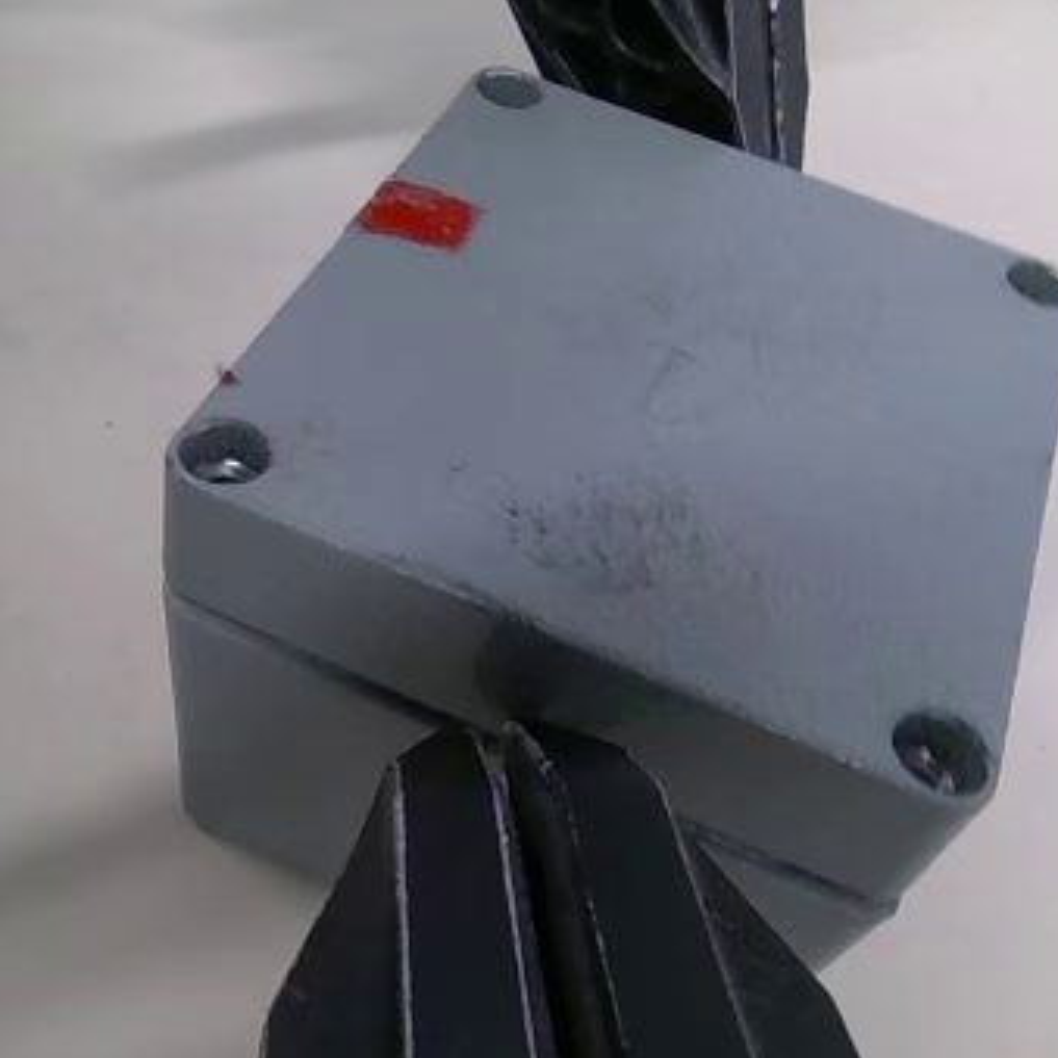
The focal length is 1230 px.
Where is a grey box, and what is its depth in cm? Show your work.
Location: (663, 463)
Edge pixels: (183, 435), (1028, 584)
Size in the image = √((1028 − 183)² + (584 − 435)²) = 858 px
Actual size ≈ 7.1 cm
Distance = focal length × actual size / size in the image = 1230 × 7.1 / 858 = 10.2 cm
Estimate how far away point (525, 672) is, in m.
0.095
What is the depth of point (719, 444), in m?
0.105
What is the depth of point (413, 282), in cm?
11.3
